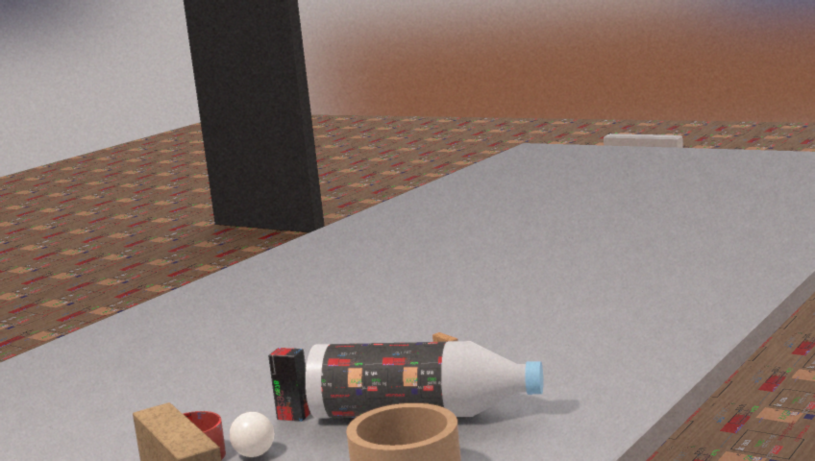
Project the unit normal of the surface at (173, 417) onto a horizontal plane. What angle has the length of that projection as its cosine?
90°
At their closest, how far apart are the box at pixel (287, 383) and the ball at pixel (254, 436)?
2.1 inches
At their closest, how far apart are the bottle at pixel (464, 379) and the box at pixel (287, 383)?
0.4 inches
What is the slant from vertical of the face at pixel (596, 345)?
90°
